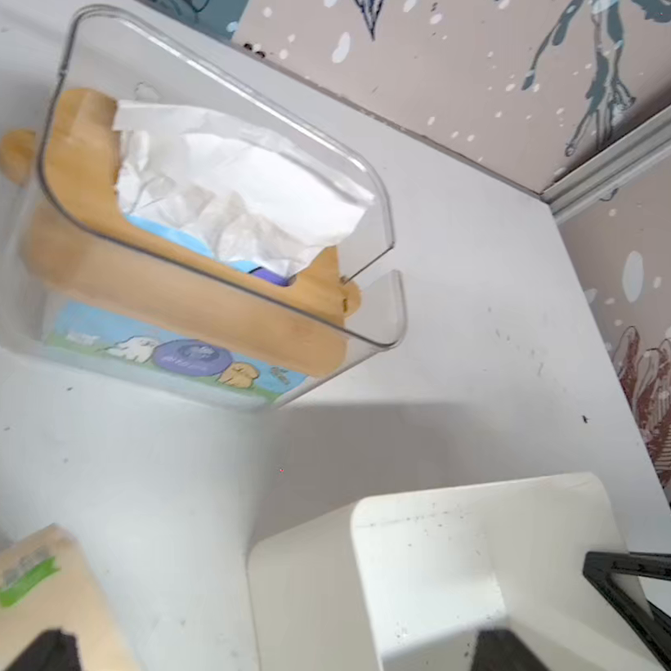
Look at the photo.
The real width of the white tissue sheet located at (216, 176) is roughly six centimetres.
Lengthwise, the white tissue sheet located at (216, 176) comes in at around twelve centimetres.
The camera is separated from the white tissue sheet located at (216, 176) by twenty-five centimetres.
